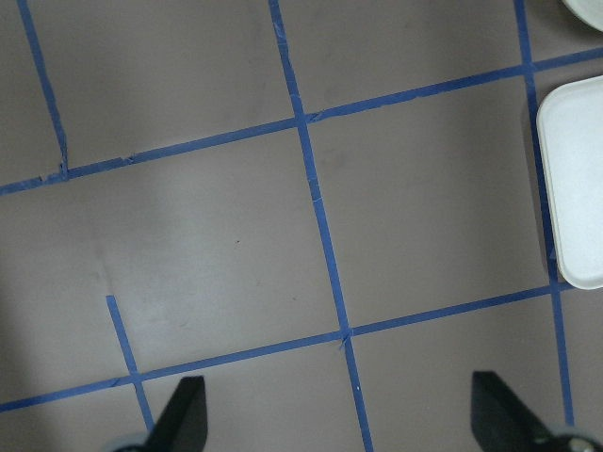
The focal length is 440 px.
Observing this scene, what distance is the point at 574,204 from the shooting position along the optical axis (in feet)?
1.54

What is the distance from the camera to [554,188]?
46.6 cm

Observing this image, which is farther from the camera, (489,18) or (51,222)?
(51,222)

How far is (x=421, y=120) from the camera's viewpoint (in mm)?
455

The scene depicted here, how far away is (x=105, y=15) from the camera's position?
0.43m

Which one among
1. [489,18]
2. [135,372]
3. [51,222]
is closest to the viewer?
[489,18]

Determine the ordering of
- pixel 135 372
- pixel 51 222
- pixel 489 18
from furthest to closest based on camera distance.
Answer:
pixel 135 372 > pixel 51 222 > pixel 489 18

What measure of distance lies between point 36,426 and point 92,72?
411 mm

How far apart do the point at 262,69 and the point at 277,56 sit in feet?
0.07

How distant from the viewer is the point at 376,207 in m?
0.47

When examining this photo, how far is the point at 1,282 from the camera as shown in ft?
1.58

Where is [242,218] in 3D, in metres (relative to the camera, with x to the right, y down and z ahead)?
(-0.065, -0.008, 0.472)

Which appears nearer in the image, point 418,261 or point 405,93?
point 405,93

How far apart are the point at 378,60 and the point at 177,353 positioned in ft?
1.26

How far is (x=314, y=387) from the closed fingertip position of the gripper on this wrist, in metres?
0.37

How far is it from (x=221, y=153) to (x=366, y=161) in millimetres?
152

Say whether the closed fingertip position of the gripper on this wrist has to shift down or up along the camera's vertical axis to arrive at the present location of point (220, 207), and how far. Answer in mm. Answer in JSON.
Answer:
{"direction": "up", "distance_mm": 77}

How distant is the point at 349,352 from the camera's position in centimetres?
50.0

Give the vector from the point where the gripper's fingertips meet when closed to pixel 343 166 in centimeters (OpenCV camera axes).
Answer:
(3.0, -12.1, 30.2)

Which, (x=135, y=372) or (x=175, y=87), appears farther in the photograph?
(x=135, y=372)

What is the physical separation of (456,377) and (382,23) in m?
0.40

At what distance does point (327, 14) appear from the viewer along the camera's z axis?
0.44m

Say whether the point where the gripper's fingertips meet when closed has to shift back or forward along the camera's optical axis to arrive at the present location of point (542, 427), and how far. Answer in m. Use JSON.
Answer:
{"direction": "back", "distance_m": 0.048}

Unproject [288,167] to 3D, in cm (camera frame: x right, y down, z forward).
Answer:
(-1.5, -6.2, 46.2)

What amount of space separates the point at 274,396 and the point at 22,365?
11.48 inches

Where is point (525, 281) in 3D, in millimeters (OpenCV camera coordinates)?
(247, 61, 487)

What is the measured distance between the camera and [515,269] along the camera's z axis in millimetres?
484
